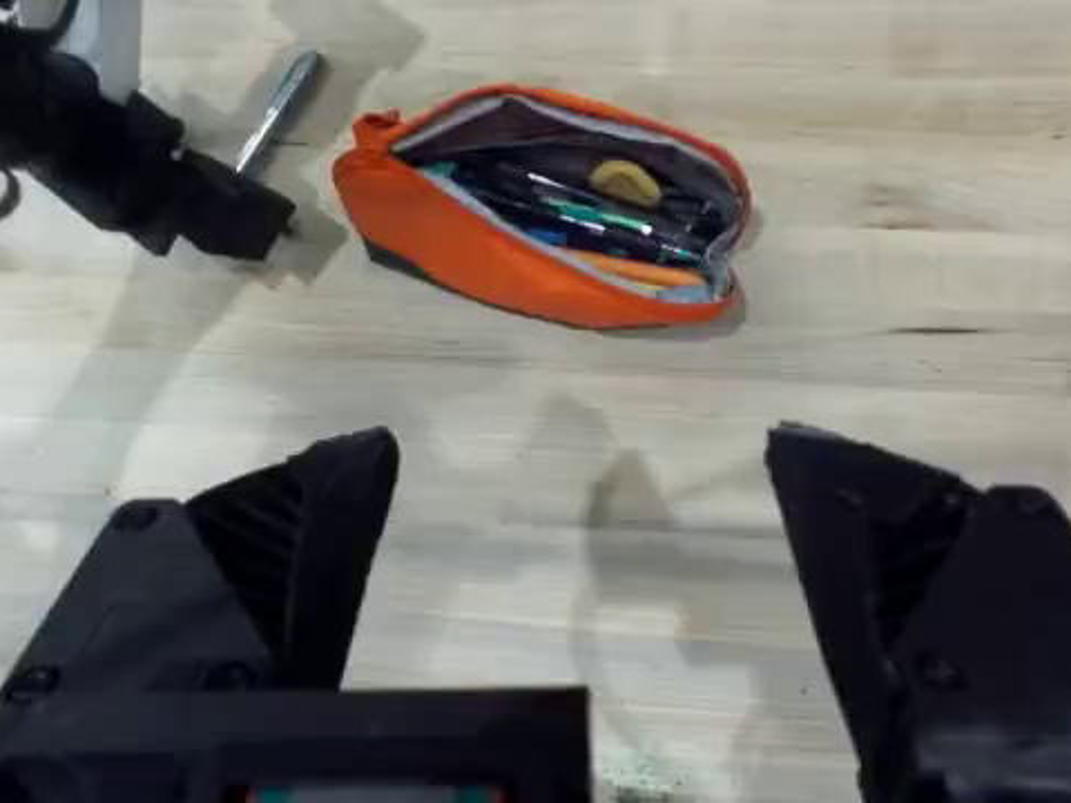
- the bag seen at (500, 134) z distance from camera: 436 mm
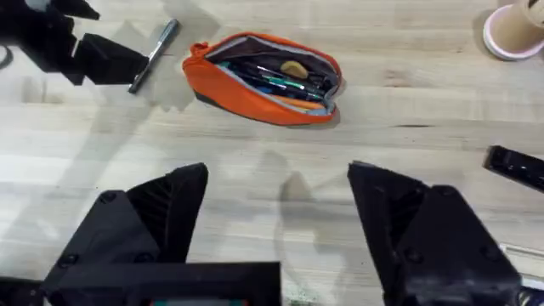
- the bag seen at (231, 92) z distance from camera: 429 mm
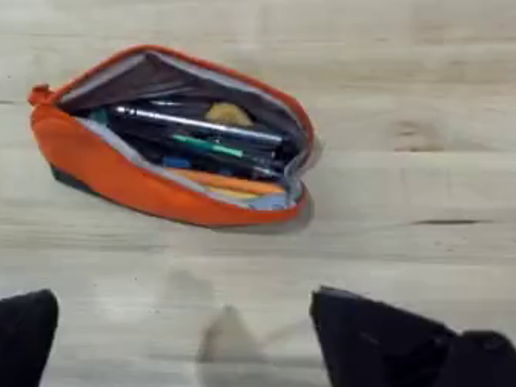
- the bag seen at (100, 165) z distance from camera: 436 mm
